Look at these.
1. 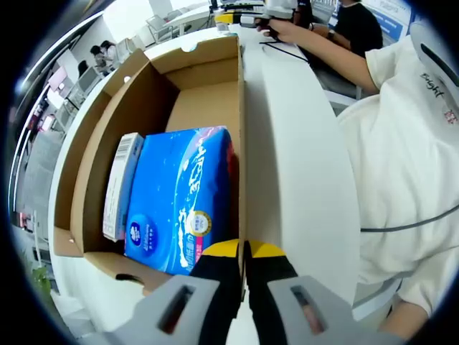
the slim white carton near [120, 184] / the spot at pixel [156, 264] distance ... 8.5 cm
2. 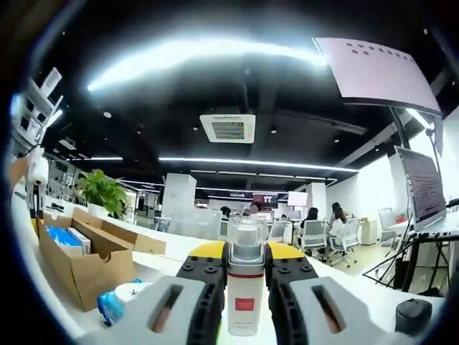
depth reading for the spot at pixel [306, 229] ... 236.8 cm
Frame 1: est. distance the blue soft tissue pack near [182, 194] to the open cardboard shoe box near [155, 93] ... 19.6 cm
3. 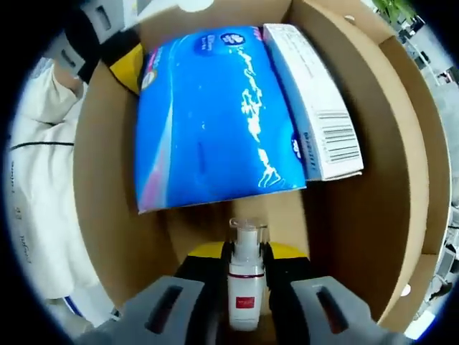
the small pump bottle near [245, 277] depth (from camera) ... 9.1 cm
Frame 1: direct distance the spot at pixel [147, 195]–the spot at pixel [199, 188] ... 5.3 cm
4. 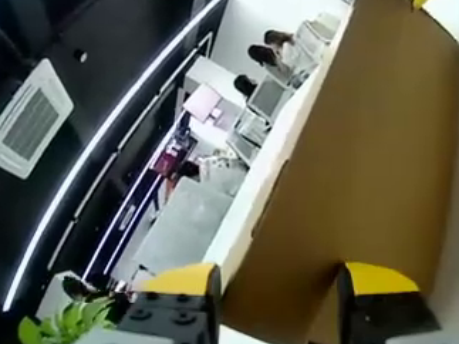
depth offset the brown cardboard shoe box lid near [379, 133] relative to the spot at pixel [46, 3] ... -176.0 cm
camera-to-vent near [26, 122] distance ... 214.2 cm
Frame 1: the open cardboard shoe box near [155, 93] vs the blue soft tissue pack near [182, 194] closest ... the blue soft tissue pack
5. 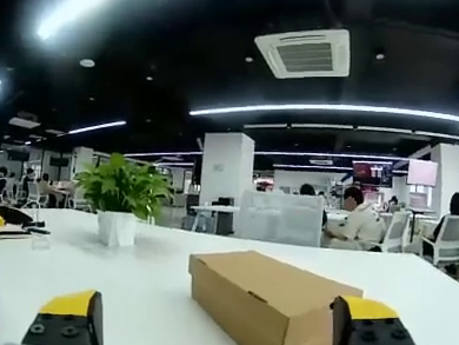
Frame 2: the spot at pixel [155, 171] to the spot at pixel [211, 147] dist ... 269.8 cm
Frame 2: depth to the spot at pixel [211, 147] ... 357.2 cm
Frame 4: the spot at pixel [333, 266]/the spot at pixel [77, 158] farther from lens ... the spot at pixel [77, 158]
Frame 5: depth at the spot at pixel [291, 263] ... 78.9 cm
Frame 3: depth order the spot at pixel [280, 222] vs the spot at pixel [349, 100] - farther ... the spot at pixel [280, 222]
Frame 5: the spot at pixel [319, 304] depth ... 25.4 cm
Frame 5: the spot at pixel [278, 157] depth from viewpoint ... 582.9 cm
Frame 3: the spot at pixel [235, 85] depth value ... 7.2 cm
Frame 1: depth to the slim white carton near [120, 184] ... 11.8 cm
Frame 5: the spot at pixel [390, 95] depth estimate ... 322.3 cm
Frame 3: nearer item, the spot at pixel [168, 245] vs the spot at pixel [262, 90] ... the spot at pixel [262, 90]
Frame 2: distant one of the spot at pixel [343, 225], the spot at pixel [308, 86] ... the spot at pixel [343, 225]
